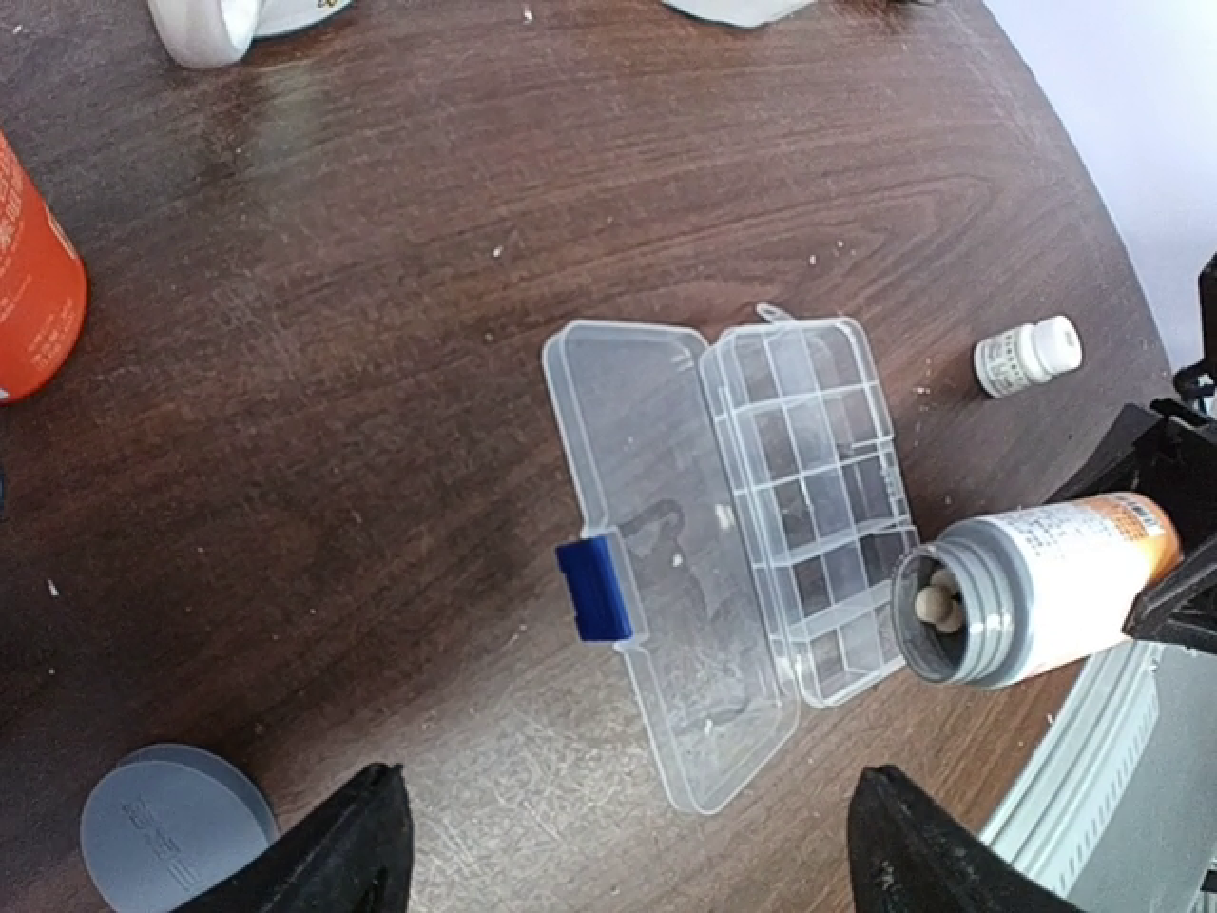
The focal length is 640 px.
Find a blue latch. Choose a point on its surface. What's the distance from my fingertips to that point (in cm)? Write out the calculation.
Where the fingertips would meet: pixel (632, 808), depth ≈ 9.3 cm
Blue latch: pixel (584, 560), depth ≈ 14.8 cm
Ahead = object depth - fingertip depth = 14.8 - 9.3 = 5.5 cm
Right of the fingertips ≈ -1.1 cm
Down from the fingertips ≈ -3.3 cm
Straight-line distance = √(ahead² + right² + down²) = √(5.5² + (-1.1)² + (-3.3)²) = 6.5 cm
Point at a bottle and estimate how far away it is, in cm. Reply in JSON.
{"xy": [1041, 584], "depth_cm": 14.9}
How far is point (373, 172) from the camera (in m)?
0.171
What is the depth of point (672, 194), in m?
0.218
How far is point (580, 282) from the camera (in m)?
0.196
